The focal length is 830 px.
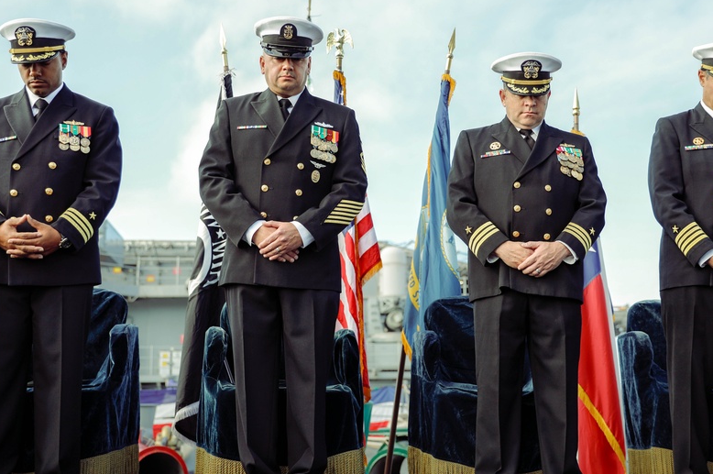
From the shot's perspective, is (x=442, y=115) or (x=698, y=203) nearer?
(x=698, y=203)

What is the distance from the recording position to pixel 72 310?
327cm

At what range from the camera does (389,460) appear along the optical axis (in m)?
5.09

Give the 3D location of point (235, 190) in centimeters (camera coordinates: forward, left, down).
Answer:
(330, 48, -19)

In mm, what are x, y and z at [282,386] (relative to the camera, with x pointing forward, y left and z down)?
(3452, 305, 620)

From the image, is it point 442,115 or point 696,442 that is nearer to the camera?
point 696,442

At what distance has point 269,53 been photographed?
3.40 meters

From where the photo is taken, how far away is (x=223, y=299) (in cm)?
534

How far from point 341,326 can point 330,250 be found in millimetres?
2351

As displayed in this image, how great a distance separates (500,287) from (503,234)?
0.72ft

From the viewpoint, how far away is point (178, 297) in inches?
1032

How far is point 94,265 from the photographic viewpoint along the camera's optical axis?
3.36 metres

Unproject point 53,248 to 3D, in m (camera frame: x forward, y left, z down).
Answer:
(3.18, 1.15, 0.04)

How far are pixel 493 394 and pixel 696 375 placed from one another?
828 mm

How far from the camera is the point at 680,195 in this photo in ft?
11.4

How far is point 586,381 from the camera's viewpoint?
5.13 meters

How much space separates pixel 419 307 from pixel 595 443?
54.3 inches

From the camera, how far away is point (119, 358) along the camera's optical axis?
368cm

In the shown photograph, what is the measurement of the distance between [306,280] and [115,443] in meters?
1.15

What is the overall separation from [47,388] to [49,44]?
136cm
